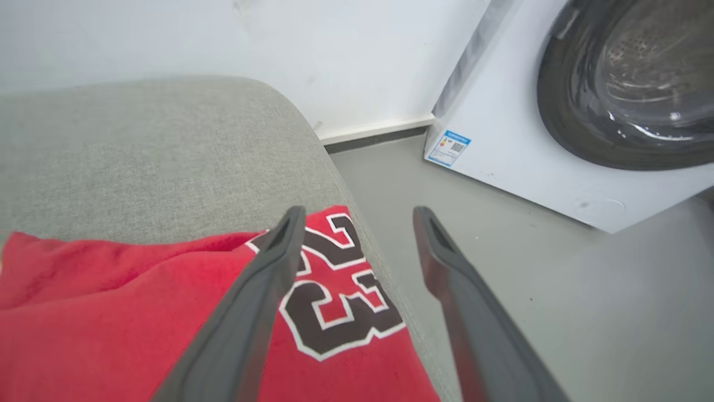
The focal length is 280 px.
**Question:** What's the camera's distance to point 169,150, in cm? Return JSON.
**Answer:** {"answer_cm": 21.3}

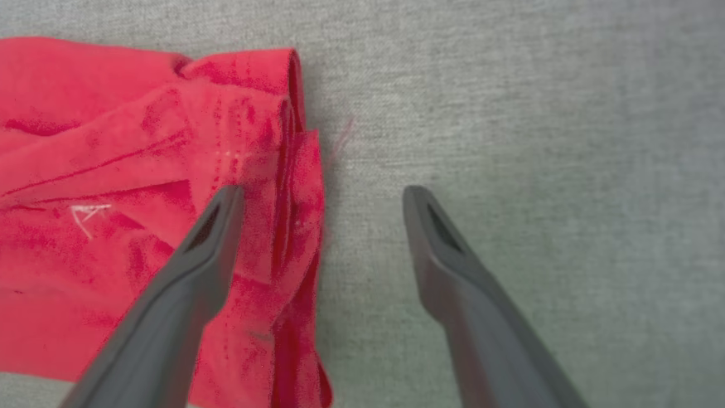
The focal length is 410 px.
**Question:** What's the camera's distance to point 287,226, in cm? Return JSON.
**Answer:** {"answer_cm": 11.7}

